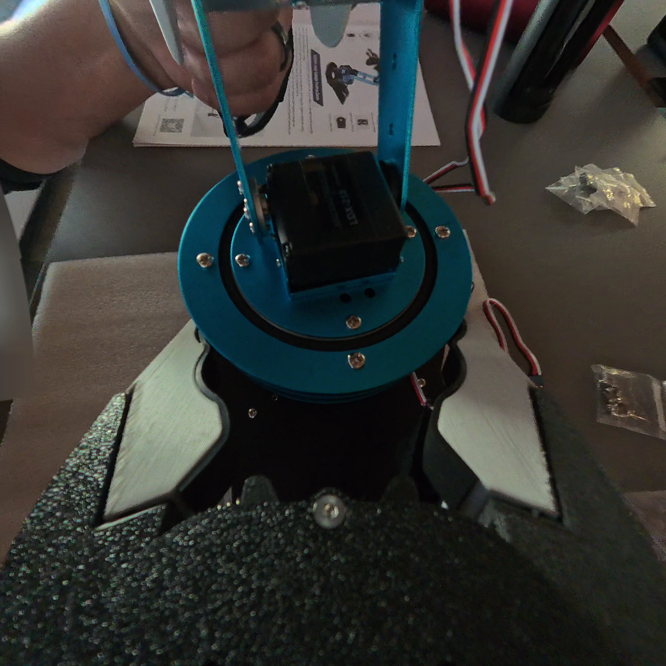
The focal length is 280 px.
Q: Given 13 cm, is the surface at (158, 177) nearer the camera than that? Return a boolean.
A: false
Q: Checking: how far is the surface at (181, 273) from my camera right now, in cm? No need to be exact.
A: 11 cm
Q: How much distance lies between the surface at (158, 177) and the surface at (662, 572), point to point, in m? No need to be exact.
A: 0.33 m
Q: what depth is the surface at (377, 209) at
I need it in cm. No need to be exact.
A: 9 cm
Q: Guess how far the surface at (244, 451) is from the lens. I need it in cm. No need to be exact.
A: 15 cm
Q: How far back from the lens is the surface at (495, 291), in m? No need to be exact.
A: 0.21 m
